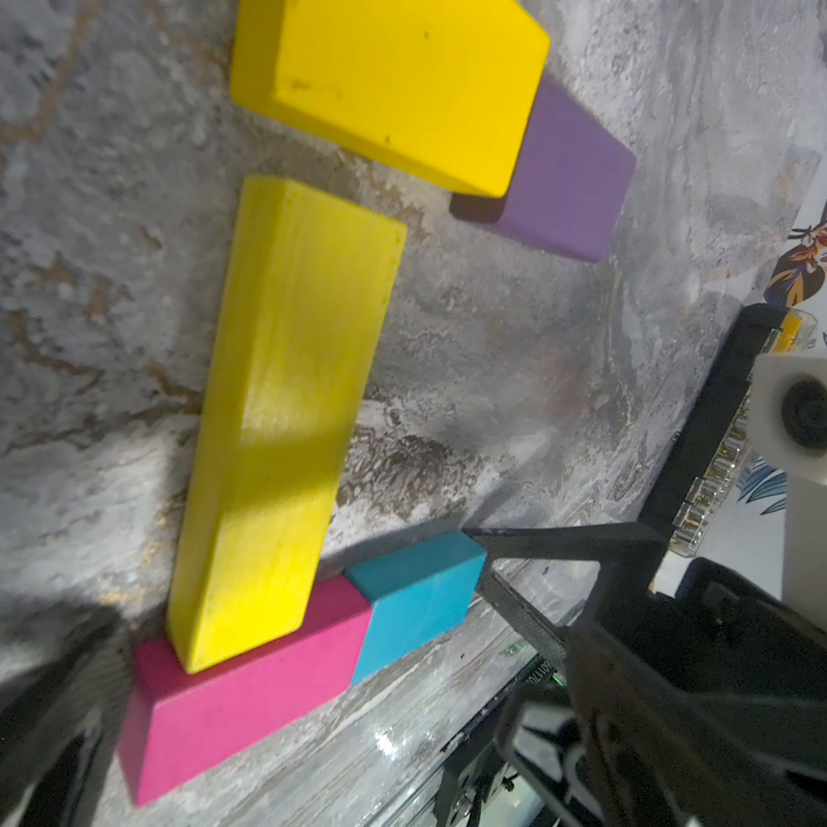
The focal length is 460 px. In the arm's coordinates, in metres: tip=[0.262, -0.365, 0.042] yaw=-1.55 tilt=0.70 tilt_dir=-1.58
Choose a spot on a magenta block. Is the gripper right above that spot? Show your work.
Magenta block: pixel (199, 716)
Where the gripper would land: (301, 599)
Gap right in the image ≈ -0.026 m
Gap up in the image ≈ -0.014 m
Image right, in the arm's axes = (cos(yaw), sin(yaw)) = (cos(-1.55), sin(-1.55)) = (0.021, -1.000)
Image up, in the arm's axes = (-sin(yaw), cos(yaw)) = (1.000, 0.021)
Move = gap right · image right + gap up · image up = -0.026 · (0.021, -1.000) + (-0.014) · (1.000, 0.021) = (-0.015, 0.026) m
New position = tip + move = (0.262, -0.365) + (-0.015, 0.026) = (0.247, -0.339) m
Length of the move = √((-0.015)² + 0.026²) = 0.030 m
Lined up (within 0.02 m)? 0.030 ≥ 0.02, so no
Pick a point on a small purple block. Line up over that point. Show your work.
Small purple block: pixel (557, 211)
Where the gripper would land: (301, 599)
Gap right in the image ≈ 0.080 m
Gap up in the image ≈ 0.072 m
Image right, in the arm's axes = (cos(yaw), sin(yaw)) = (cos(-1.55), sin(-1.55)) = (0.021, -1.000)
Image up, in the arm's axes = (-sin(yaw), cos(yaw)) = (1.000, 0.021)
Move = gap right · image right + gap up · image up = 0.080 · (0.021, -1.000) + 0.072 · (1.000, 0.021) = (0.074, -0.078) m
New position = tip + move = (0.262, -0.365) + (0.074, -0.078) = (0.336, -0.443) m
Length of the move = √(0.074² + (-0.078)²) = 0.108 m
Lined up before moving (within 0.02 m)? 0.108 ≥ 0.02, so no
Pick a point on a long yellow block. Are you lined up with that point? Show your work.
Long yellow block: pixel (313, 260)
Where the gripper would land: (301, 599)
Gap right in the image ≈ 0.005 m
Gap up in the image ≈ 0.072 m
Image right, in the arm's axes = (cos(yaw), sin(yaw)) = (cos(-1.55), sin(-1.55)) = (0.021, -1.000)
Image up, in the arm's axes = (-sin(yaw), cos(yaw)) = (1.000, 0.021)
Move = gap right · image right + gap up · image up = 0.005 · (0.021, -1.000) + 0.072 · (1.000, 0.021) = (0.072, -0.003) m
New position = tip + move = (0.262, -0.365) + (0.072, -0.003) = (0.334, -0.368) m
Length of the move = √(0.072² + (-0.003)²) = 0.072 m
Lined up (within 0.02 m)? 0.072 ≥ 0.02, so no
